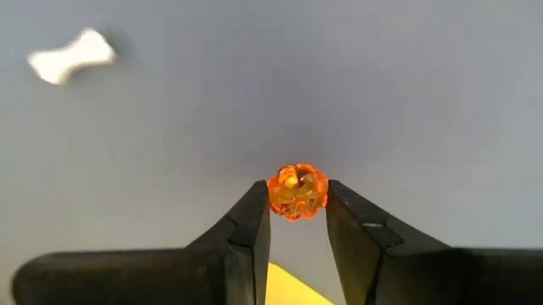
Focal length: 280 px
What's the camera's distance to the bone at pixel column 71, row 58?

91 mm

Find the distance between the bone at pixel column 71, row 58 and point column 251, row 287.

93 mm

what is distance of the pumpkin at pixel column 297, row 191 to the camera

100 mm

